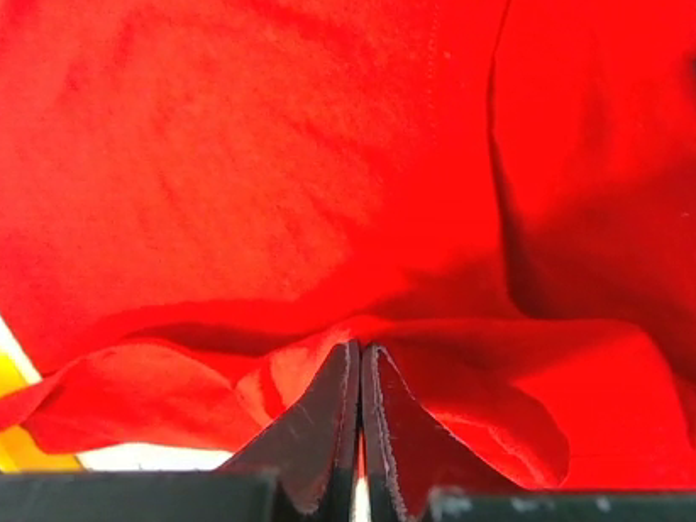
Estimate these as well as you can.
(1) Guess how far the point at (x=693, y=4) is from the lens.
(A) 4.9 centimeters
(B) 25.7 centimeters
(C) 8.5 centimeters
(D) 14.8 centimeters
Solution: (D) 14.8 centimeters
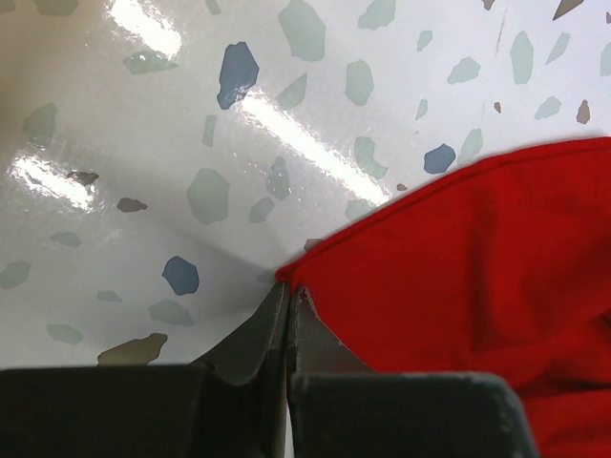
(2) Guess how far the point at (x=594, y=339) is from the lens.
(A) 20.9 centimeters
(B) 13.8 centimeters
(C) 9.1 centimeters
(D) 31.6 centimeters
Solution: (A) 20.9 centimeters
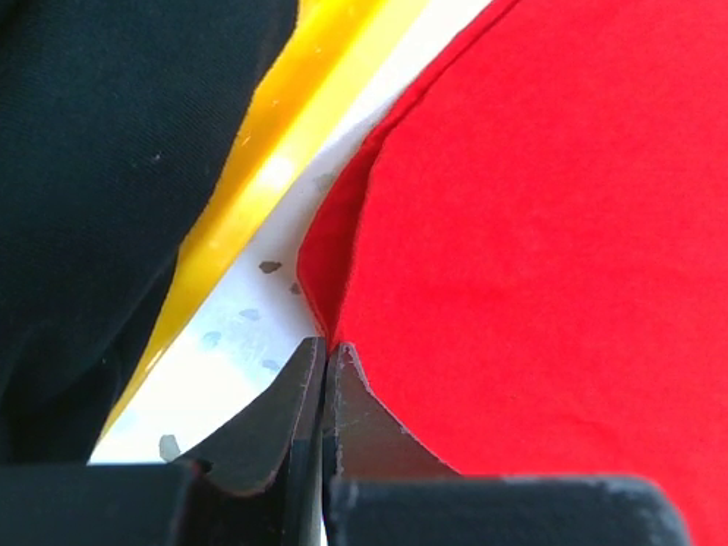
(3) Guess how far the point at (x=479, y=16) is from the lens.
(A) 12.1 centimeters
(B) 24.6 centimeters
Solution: (B) 24.6 centimeters
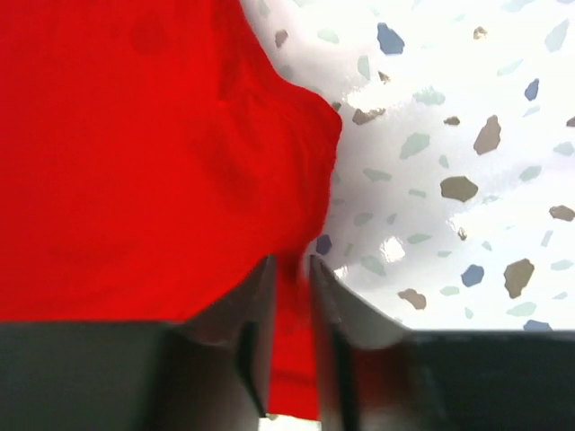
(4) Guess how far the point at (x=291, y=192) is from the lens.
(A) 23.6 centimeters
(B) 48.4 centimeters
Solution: (A) 23.6 centimeters
